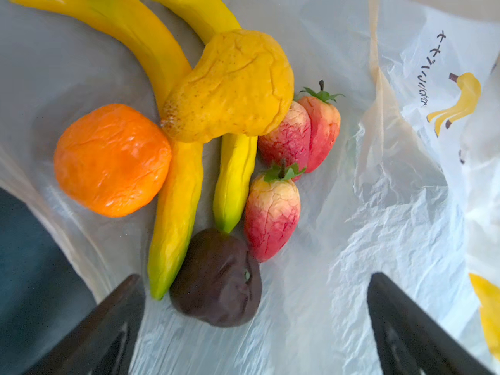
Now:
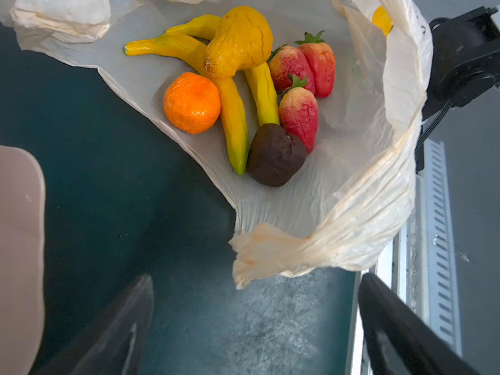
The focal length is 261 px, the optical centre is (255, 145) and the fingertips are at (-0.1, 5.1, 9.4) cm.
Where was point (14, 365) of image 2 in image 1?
out of view
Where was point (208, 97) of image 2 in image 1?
[148, 172]
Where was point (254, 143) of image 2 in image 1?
[194, 249]
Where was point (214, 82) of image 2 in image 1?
[169, 141]
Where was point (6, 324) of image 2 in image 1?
out of view
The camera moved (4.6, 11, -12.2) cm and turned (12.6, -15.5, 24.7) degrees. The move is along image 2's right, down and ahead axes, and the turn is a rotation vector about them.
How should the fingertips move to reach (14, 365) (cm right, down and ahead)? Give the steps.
In image 1: out of view, so can't triangulate
Estimated depth ≈ 12.7 cm
Right of the camera ≈ -11.8 cm
Down from the camera ≈ 10.0 cm
Offset = (right, down, depth) − fingertips = (-11.8, 10.0, 12.7) − (-0.1, 5.1, 9.4) = (-11.7, 4.9, 3.3) cm
If I closed now, would that point be between the fingertips? no
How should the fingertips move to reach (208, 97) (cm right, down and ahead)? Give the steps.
In image 1: (148, 172)
Lens distortion: small
Corrected for the turn = (148, 172) rotated by (-12.6, 15.5, -24.7) degrees = (251, 256)
Shift in y = 256 − 97 = 159 px
Pixels from centre = 256 − 145 = 111 px
Depth = (focal length × move down − pixels from centre × move ahead) ÷ shift = (261 × 11 − 111 × (-12.2)) ÷ 159 = (2871 − (-1354.2)) ÷ 159 = 4225.2 ÷ 159 = 26.6 cm
Right of the camera ≈ -4.8 cm
Down from the camera ≈ -4.6 cm
Offset = (right, down, depth) − fingertips = (-4.8, -4.6, 26.6) − (-0.1, 5.1, 9.4) = (-4.7, -9.7, 17.2) cm
If I closed now, would that point be between the fingertips? no
